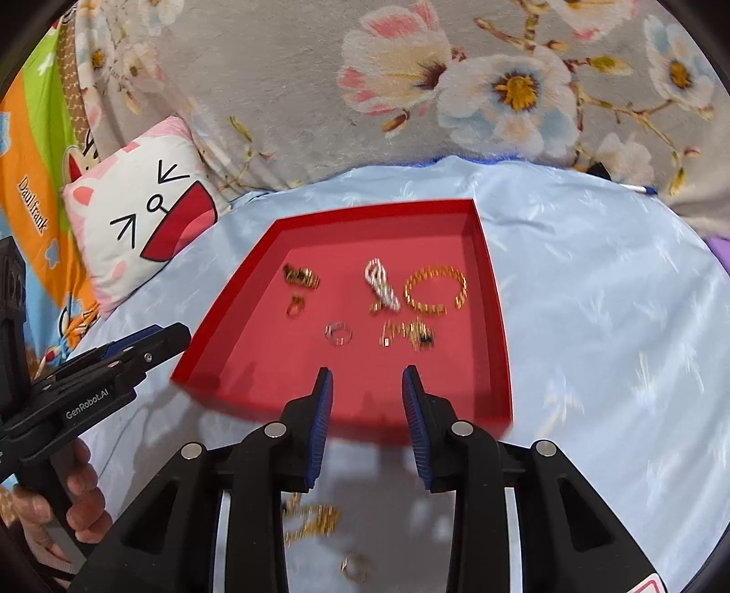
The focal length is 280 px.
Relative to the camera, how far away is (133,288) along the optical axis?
0.421 meters

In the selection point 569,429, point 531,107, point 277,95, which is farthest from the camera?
point 277,95

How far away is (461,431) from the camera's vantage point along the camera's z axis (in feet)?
0.241

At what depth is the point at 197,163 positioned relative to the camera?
479 mm

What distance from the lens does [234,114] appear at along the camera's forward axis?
0.397 metres

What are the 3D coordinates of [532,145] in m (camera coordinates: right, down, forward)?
(0.259, -0.253, 0.333)

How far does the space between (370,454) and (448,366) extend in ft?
0.281

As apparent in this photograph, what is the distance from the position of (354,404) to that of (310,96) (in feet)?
1.472

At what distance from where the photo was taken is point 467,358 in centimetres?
20.2

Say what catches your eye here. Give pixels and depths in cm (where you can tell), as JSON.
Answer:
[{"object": "gold chain", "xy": [315, 520]}, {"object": "red tray", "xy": [495, 319]}, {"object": "gold bracelet", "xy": [436, 290]}, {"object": "pen", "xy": [639, 188]}, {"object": "cat-face pillow", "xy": [146, 205], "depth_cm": 39.3}, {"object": "small gold ring", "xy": [295, 304]}]

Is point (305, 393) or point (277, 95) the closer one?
point (305, 393)

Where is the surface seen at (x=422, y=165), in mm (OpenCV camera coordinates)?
(93, -237, 425)

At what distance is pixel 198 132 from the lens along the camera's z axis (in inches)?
18.09

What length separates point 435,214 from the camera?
294mm

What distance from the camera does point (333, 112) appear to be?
379mm

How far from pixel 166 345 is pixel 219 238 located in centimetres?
35.0

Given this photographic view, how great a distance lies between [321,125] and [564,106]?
0.393m

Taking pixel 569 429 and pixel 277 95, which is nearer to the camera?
pixel 569 429
